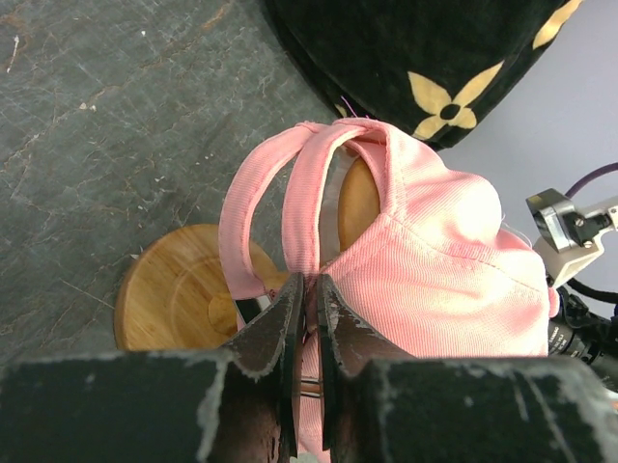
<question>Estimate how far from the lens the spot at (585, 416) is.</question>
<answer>approximately 3 centimeters</answer>
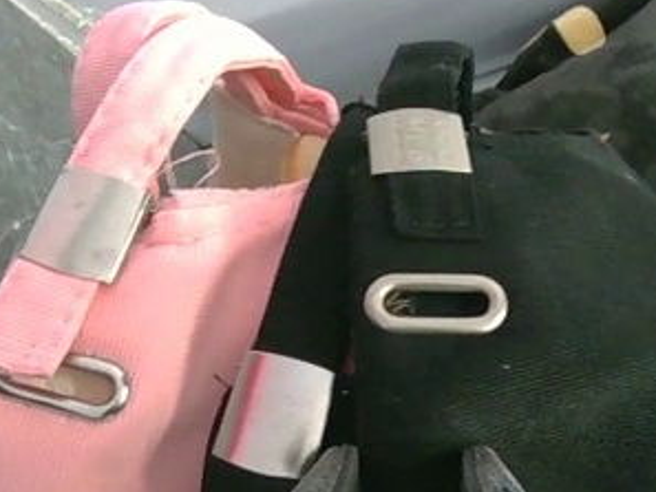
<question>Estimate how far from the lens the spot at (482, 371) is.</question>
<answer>approximately 15 centimeters</answer>
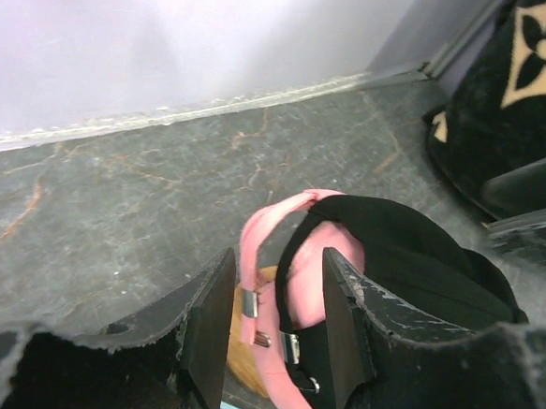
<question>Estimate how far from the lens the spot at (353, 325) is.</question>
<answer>approximately 8 centimeters</answer>
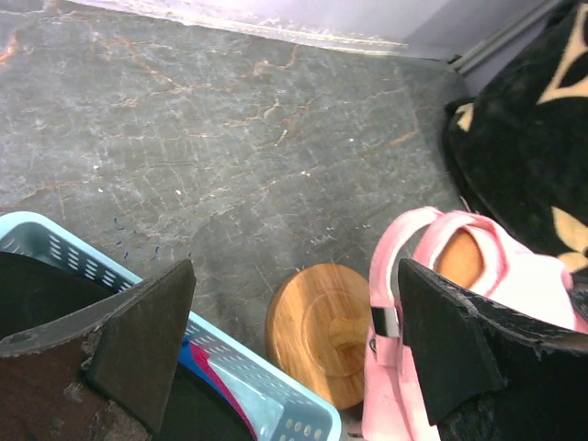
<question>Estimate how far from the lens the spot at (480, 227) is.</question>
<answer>approximately 24 centimeters</answer>
